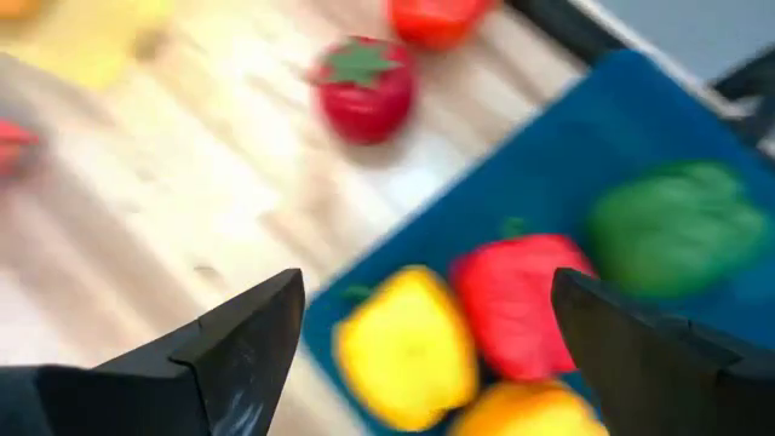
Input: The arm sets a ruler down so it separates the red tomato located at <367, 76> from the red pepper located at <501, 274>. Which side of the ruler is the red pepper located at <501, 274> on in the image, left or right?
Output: right
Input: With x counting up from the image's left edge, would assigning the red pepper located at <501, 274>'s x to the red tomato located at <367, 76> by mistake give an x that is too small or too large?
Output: too large
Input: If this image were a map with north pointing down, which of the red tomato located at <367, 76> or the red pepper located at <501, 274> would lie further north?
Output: the red pepper
